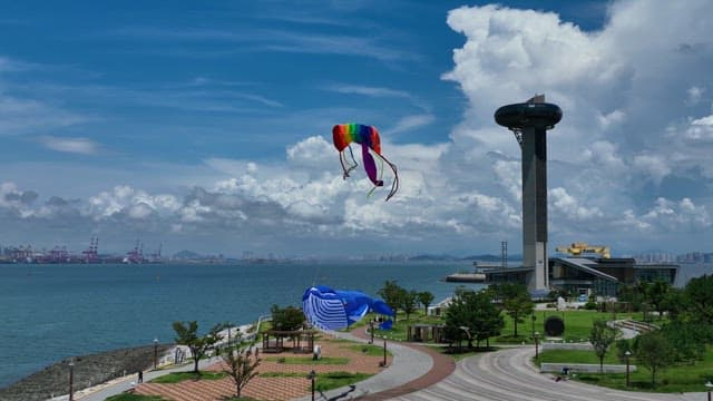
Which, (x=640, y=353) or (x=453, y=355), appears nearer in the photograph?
(x=640, y=353)

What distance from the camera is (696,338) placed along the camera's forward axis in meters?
56.8

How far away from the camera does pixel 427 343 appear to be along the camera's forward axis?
7262 centimetres

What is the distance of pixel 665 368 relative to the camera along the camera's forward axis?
47.2 metres

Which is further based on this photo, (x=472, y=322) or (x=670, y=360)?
(x=472, y=322)

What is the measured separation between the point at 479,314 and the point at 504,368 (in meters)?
10.7

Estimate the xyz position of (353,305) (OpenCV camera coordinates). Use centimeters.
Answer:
(-16, 587, 3769)

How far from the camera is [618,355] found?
162 ft

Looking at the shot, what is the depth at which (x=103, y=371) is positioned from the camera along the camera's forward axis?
73.2 metres

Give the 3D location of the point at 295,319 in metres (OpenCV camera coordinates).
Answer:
(-6.22, 12.16, 69.25)

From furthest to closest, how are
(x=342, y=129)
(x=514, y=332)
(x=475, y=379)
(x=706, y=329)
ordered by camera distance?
(x=514, y=332) > (x=706, y=329) > (x=475, y=379) > (x=342, y=129)

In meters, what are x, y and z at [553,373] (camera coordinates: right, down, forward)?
(15.07, 13.28, 51.78)

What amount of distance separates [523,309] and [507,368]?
78.8ft

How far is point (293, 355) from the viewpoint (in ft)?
207

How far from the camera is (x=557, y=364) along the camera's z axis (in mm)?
52156

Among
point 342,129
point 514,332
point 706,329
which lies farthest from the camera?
point 514,332

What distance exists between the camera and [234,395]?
145ft

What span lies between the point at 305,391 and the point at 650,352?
76.2 ft

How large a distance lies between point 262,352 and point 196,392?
64.3 ft

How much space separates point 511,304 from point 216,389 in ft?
133

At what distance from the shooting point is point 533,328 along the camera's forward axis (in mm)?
79312

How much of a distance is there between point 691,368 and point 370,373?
2434cm

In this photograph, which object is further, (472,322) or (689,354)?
(472,322)
